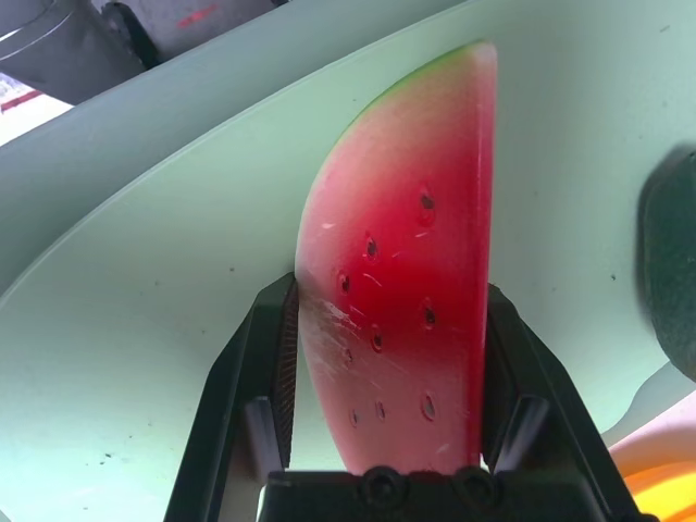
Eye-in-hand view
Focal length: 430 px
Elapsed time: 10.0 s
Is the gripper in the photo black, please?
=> Yes, the gripper is black.
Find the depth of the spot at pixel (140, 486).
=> 15.1 centimeters
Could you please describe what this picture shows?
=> A black gripper holds a red watermelon slice over a pale green surface, with a dark green object partly visible at the right and something orange and yellow in the lower right corner.
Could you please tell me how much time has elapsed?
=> The elapsed time is 10.0 s.
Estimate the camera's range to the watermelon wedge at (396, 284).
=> 9.7 centimeters
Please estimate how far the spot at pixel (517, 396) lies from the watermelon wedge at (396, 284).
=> 3.4 centimeters
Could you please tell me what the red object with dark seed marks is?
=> A watermelon slice
